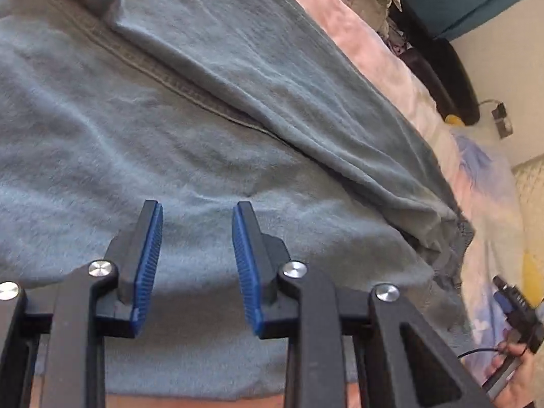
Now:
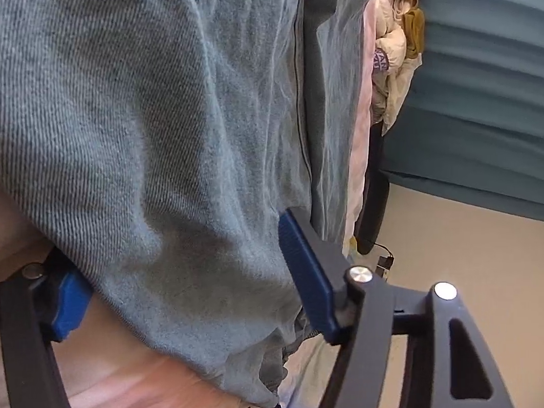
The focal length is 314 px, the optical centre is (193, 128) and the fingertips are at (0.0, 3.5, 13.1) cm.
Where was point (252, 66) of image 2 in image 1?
[18, 129]
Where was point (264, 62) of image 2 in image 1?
[32, 113]
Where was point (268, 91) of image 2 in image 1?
[77, 123]
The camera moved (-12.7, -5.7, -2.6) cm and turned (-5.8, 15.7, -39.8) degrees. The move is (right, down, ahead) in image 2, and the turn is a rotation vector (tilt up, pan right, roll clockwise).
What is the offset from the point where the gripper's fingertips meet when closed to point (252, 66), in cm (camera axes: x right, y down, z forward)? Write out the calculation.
Match in image 1: (18, 129)
Lens distortion: too large to triangulate
Depth: about 13.7 cm
Right of the camera = (x - centre x) * depth / focal length = (252 - 193) * 13.7 / 314 = 2.6 cm
Down from the camera = (y - centre y) * depth / focal length = (66 - 128) * 13.7 / 314 = -2.7 cm
From the fingertips = (right, down, depth) - fingertips = (2.6, -2.7, 13.7) - (0.0, 3.5, 13.1) = (2.6, -6.2, 0.6) cm
Between the fingers? no
